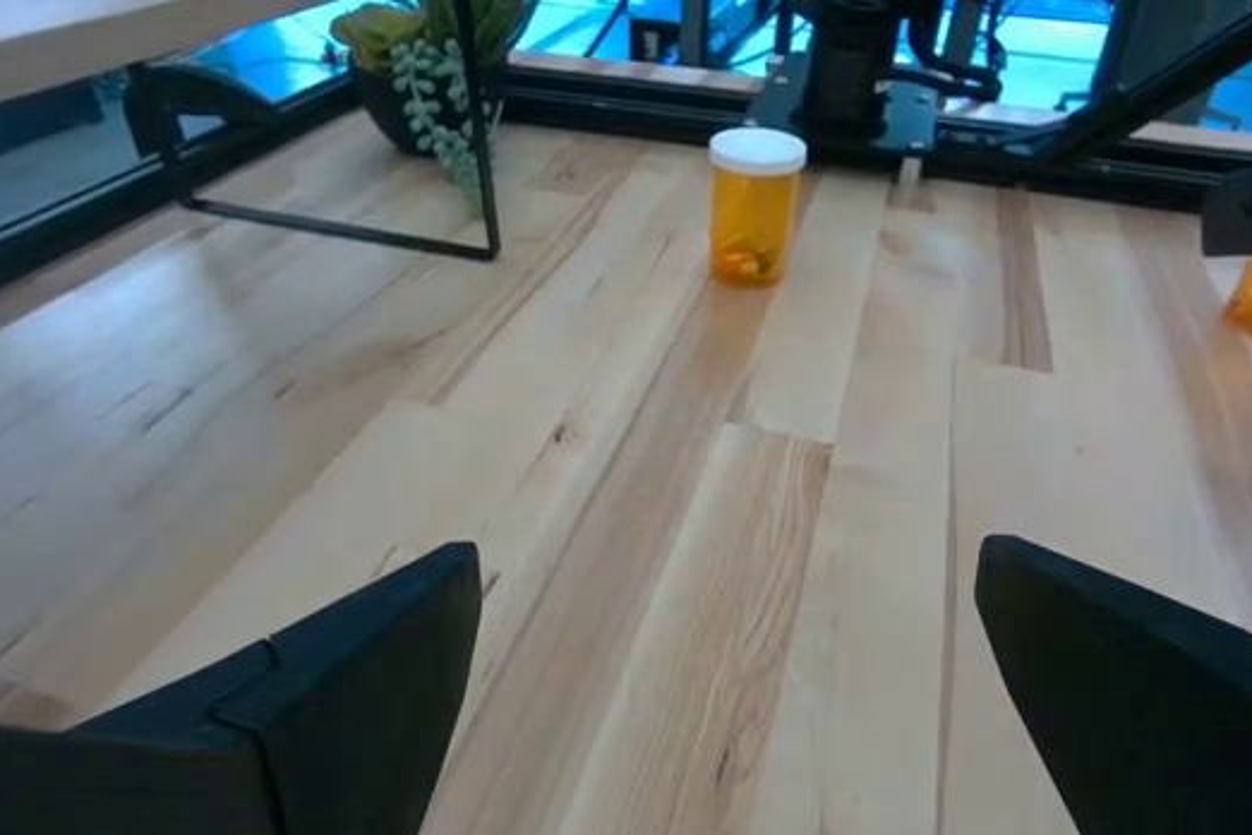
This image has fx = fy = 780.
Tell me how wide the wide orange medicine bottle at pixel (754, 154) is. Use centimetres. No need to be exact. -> 4 cm
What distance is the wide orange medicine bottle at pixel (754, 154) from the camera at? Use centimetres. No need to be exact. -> 36 cm
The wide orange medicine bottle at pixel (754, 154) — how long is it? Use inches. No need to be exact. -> 3 in
